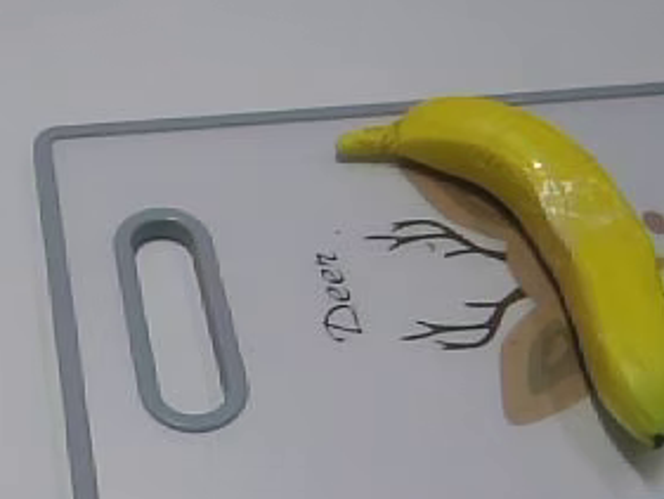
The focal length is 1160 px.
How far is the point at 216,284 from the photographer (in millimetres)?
454

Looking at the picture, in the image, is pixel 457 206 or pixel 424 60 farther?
pixel 424 60

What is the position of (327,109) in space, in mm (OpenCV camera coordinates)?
(-3, -63, 532)

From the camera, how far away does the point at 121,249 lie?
46.0 cm

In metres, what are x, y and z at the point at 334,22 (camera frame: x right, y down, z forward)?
(0.000, -0.112, 0.586)

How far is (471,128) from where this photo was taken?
494mm

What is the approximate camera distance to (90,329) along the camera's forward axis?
430 millimetres

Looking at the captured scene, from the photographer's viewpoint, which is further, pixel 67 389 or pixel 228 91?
pixel 228 91

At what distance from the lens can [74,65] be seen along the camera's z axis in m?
0.543

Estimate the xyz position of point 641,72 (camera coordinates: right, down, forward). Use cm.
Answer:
(14.6, -8.4, 58.3)

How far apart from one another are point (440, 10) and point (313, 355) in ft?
0.783

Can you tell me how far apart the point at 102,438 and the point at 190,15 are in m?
0.258

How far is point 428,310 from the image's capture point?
45.7 centimetres

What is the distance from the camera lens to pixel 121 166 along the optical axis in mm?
493

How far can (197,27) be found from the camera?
573mm

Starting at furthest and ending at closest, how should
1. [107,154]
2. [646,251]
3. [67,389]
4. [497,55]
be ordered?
[497,55] > [107,154] > [646,251] > [67,389]

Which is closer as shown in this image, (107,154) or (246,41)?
(107,154)

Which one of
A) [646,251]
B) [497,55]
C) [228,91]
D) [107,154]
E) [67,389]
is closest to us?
[67,389]

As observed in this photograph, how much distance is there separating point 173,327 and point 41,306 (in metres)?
0.052

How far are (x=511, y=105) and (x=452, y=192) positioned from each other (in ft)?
0.231

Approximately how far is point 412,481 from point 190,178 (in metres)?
0.168

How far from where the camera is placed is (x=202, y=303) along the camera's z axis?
44.9 cm

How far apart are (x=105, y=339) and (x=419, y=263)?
0.131 metres
